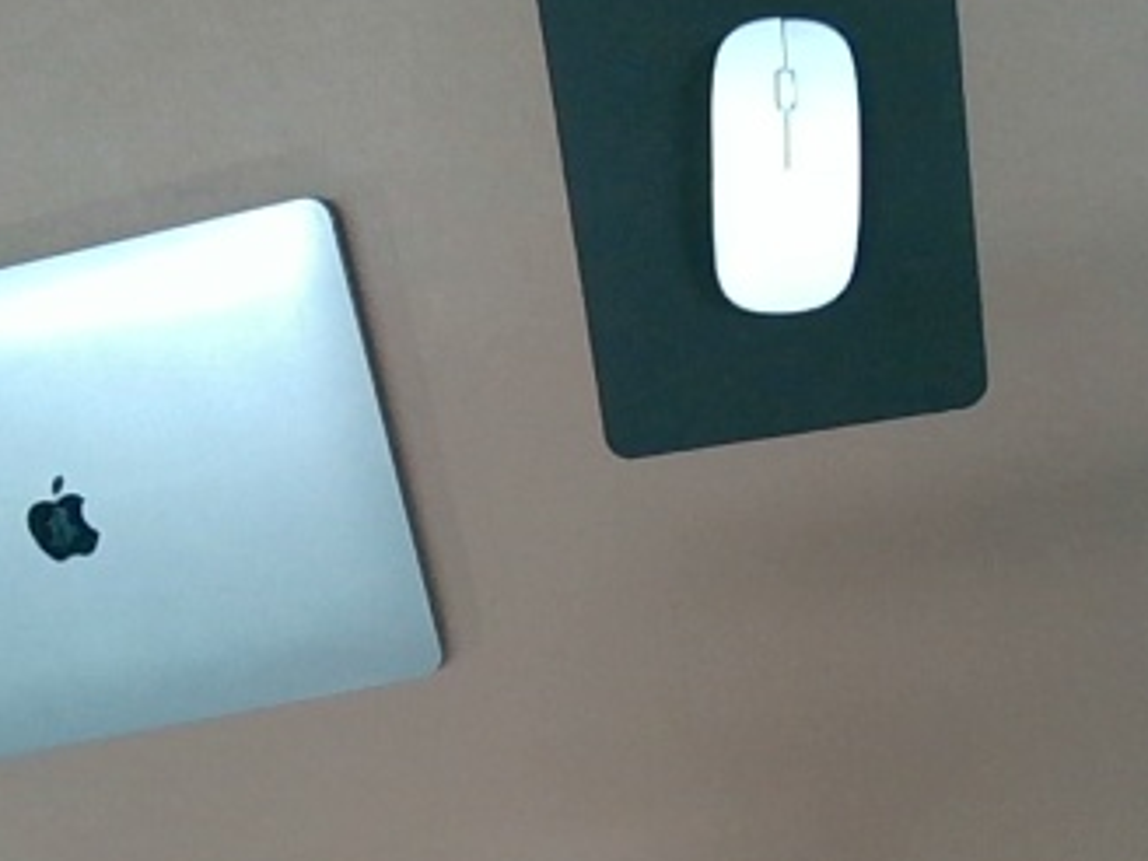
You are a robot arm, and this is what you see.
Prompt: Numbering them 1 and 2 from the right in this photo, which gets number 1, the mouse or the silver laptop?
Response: the mouse

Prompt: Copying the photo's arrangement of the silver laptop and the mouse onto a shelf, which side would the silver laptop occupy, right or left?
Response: left

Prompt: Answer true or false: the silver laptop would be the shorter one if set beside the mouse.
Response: false

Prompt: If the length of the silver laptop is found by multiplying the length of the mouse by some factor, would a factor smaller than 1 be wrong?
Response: yes

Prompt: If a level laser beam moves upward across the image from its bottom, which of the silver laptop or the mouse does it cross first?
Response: the silver laptop

